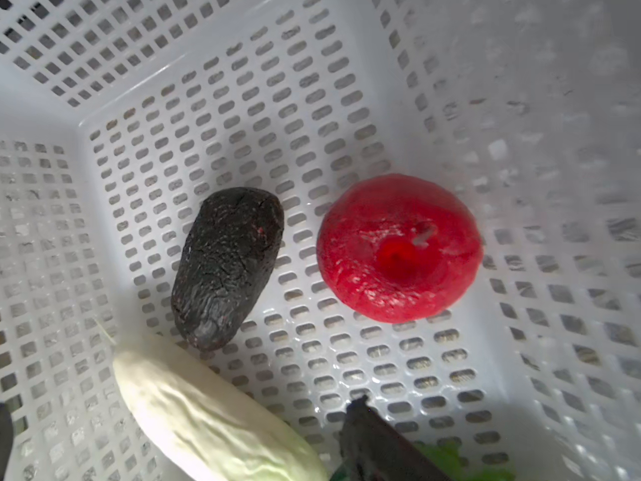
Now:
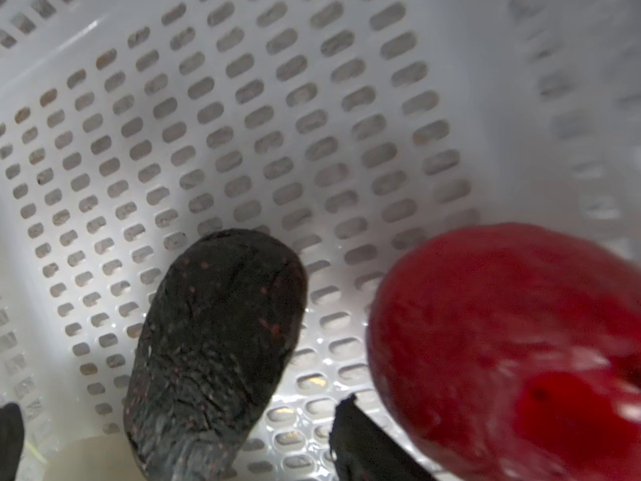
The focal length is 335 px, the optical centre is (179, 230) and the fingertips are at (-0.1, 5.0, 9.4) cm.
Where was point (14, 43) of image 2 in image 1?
[113, 80]
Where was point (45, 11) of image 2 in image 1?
[134, 62]
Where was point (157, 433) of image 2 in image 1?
[192, 297]
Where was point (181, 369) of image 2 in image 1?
[207, 254]
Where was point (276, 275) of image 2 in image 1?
[262, 202]
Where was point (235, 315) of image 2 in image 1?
[238, 221]
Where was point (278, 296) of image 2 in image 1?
[262, 213]
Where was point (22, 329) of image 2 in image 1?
[102, 264]
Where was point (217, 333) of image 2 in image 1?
[227, 231]
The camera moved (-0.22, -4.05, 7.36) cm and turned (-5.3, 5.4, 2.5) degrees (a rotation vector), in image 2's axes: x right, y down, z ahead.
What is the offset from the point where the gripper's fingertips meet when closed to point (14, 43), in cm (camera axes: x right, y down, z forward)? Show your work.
Same point in image 1: (113, 80)
Lens distortion: small
With the camera's turn undone = (113, 80) rotated by (5.3, -5.4, -2.5) degrees = (68, 41)
Shift in x = 68 - 14 = 54 px
Pixels from centre = 68 - 179 = -111 px
Depth = (focal length * move right - pixels from centre * move ahead) / shift = (335 * (-0.22) - (-111) * 7.36) / 54 = (-73.7 - (-816.96)) / 54 = 743.26 / 54 = 13.8 cm
Right of the camera ~ -6.8 cm
Down from the camera ~ -7.2 cm
Offset = (right, down, depth) - fingertips = (-6.8, -7.2, 13.8) - (-0.1, 5.0, 9.4) = (-6.7, -12.2, 4.4) cm
If I closed now, would that point be between the fingertips? no
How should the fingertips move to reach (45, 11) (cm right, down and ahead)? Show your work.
Same point in image 1: (134, 62)
Lens distortion: small
With the camera's turn undone = (134, 62) rotated by (5.3, -5.4, -2.5) degrees = (89, 21)
Shift in x = 89 - 45 = 44 px
Pixels from centre = 89 - 179 = -90 px
Depth = (focal length * move right - pixels from centre * move ahead) / shift = (335 * (-0.22) - (-90) * 7.36) / 44 = (-73.7 - (-662.4)) / 44 = 588.7 / 44 = 13.4 cm
Right of the camera ~ -5.4 cm
Down from the camera ~ -8.2 cm
Offset = (right, down, depth) - fingertips = (-5.4, -8.2, 13.4) - (-0.1, 5.0, 9.4) = (-5.3, -13.2, 4.0) cm
If I closed now, would that point be between the fingertips? no
